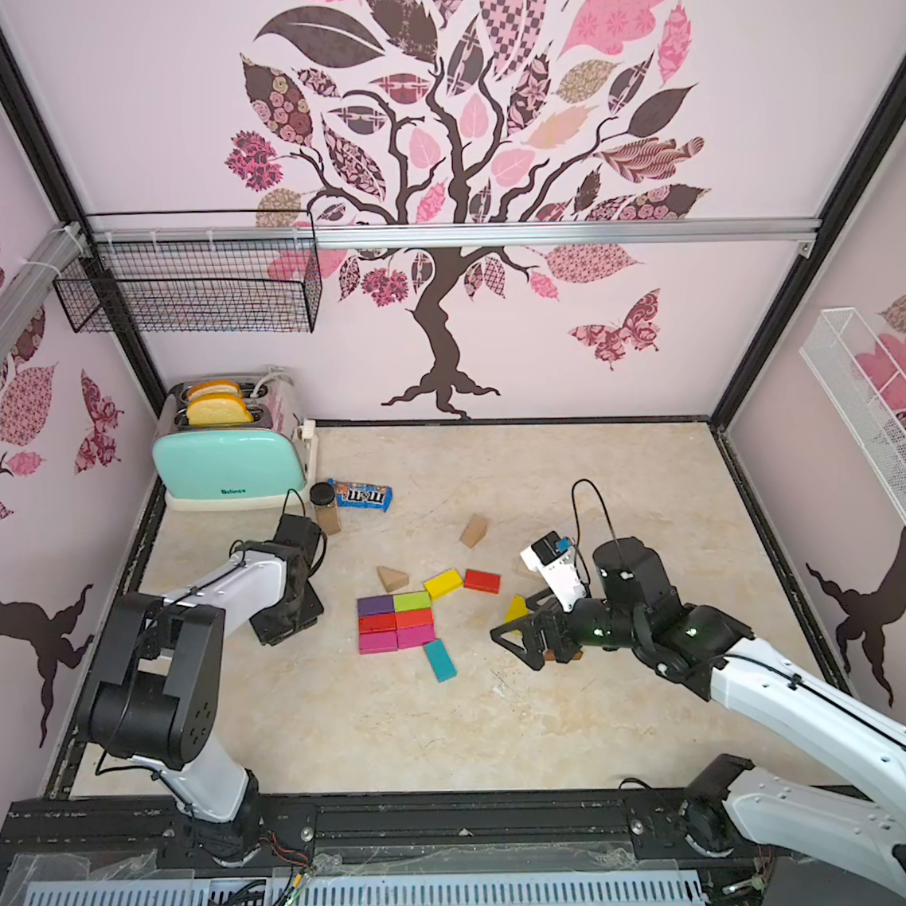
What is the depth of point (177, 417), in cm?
99.3
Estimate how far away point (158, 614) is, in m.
0.514
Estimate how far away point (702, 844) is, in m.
0.716
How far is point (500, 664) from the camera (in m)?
0.902
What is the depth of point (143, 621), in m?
0.489
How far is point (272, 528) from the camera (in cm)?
106.6
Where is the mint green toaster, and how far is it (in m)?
(229, 439), 0.970 m
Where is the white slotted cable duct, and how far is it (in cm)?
(678, 885), 71.7 cm
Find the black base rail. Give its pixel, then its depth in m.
(702, 832), 0.669 m
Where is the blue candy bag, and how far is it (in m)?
(353, 494), 1.100 m
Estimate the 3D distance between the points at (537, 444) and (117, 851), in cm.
95.9
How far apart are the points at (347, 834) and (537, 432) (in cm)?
80.5
